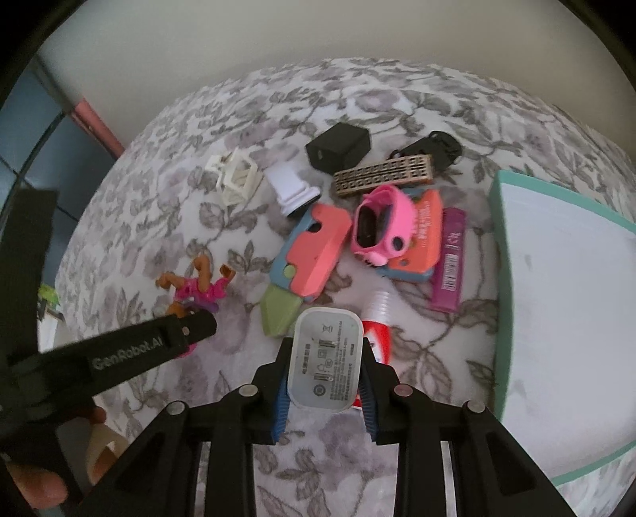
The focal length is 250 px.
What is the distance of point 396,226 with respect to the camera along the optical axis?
0.130 meters

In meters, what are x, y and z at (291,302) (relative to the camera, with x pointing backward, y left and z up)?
(-0.161, 0.021, -0.015)

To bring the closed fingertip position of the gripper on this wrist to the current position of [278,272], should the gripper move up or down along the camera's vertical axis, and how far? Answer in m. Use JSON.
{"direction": "up", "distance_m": 0.042}

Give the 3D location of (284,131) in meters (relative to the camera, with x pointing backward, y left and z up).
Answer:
(-0.256, 0.047, 0.181)

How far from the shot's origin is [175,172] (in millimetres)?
293

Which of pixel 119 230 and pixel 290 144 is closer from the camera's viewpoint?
pixel 290 144

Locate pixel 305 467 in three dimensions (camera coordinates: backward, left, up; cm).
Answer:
(-13.0, 1.2, -12.6)

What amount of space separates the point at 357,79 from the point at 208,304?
0.372m

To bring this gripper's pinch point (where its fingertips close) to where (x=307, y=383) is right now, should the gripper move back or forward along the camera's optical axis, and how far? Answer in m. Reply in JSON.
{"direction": "back", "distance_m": 0.041}

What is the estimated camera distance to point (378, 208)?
0.178m

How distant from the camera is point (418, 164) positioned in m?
0.146

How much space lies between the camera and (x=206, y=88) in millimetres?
457

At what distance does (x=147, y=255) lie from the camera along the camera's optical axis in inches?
9.52

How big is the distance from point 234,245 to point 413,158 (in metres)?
0.164

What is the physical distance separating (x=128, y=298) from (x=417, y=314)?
306 mm

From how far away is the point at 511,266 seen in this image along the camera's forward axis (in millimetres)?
116

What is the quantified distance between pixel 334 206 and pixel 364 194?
0.107 feet

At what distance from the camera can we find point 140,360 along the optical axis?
0.068 m

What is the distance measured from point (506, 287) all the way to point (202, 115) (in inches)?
21.54

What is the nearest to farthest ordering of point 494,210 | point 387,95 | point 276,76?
point 494,210 < point 387,95 < point 276,76

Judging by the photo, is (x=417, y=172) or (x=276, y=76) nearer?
(x=417, y=172)

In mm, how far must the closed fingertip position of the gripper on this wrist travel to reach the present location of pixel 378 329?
34

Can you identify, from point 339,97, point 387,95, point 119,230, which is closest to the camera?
point 387,95

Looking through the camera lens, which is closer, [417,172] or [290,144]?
[417,172]

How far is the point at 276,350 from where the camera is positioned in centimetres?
16.6

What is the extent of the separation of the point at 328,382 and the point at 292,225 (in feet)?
0.470

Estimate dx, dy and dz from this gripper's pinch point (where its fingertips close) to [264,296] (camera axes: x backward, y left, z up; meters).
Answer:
(-0.041, 0.042, 0.025)
